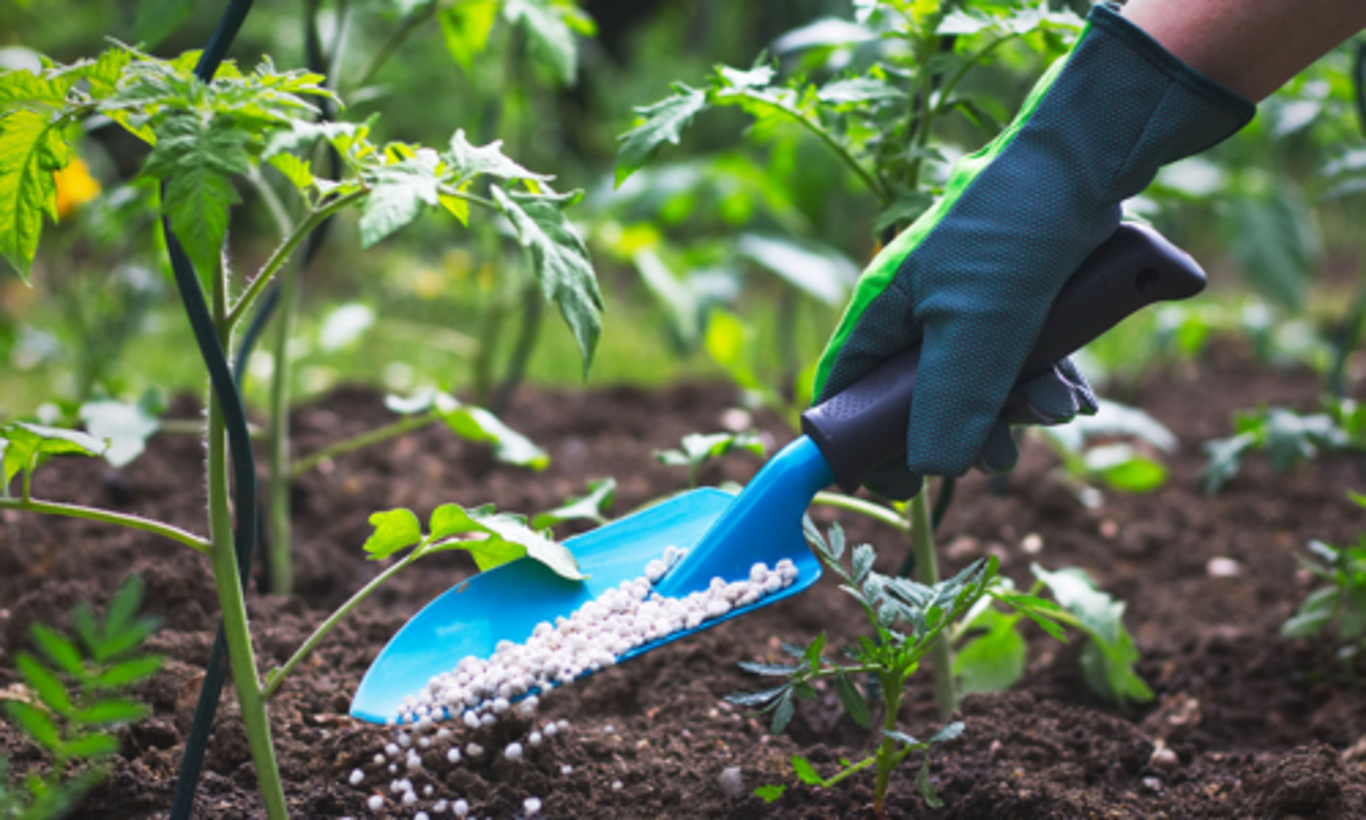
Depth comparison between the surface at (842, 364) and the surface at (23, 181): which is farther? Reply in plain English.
Farther: the surface at (842, 364)
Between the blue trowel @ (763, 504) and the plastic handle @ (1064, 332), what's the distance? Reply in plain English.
I get 0.116 m.
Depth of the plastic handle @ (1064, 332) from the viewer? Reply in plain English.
Roughly 0.506 m from the viewpoint.
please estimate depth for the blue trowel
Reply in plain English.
Maybe 0.517 m.
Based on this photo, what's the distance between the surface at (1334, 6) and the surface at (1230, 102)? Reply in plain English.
Close to 0.040 m.
